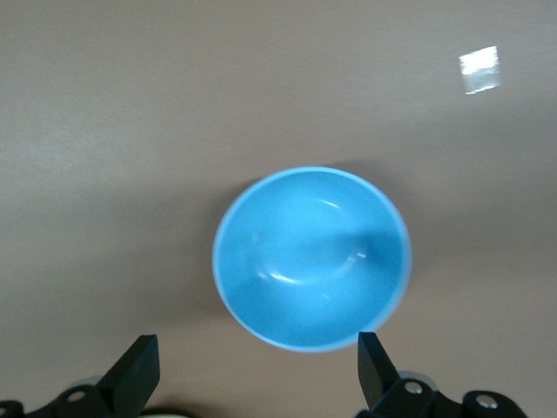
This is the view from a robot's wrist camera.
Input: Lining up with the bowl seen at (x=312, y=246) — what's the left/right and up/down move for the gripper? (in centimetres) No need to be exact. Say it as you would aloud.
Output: Four centimetres right; three centimetres up
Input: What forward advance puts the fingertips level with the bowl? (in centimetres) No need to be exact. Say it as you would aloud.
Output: Eleven centimetres
